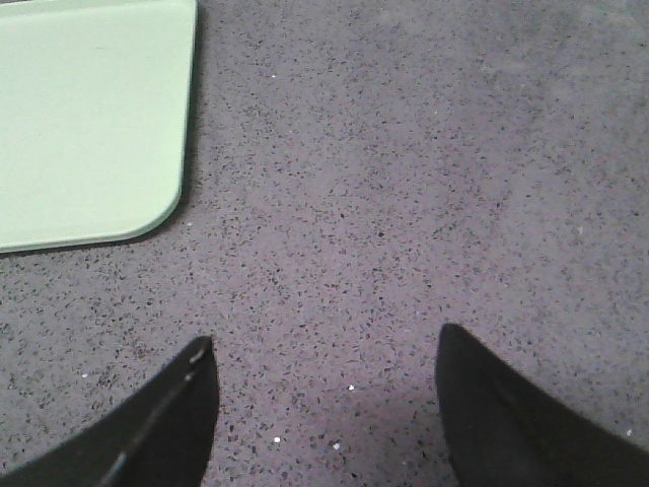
depth to the spot at pixel <55, 176>: 13.3 inches
distance between the spot at pixel <71, 302> and the spot at pixel <385, 277>: 7.0 inches
further back: the spot at pixel <53, 199> or the spot at pixel <385, 277>: The spot at pixel <53, 199>
line length the spot at pixel <53, 199> to the spot at pixel <55, 176>: 0.8 inches
lens-to-spot at pixel <218, 318> distance: 10.7 inches
